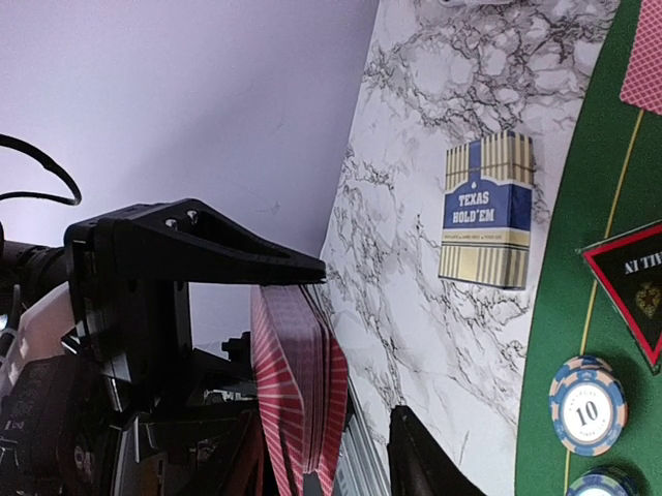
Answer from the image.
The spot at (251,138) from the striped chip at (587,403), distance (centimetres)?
The distance separating the spot at (251,138) and the striped chip at (587,403) is roughly 52.4 centimeters.
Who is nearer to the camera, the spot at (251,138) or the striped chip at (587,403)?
Of the spot at (251,138) and the striped chip at (587,403), the camera is closer to the striped chip at (587,403).
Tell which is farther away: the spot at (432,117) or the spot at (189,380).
Of the spot at (432,117) and the spot at (189,380), the one farther from the camera is the spot at (432,117).
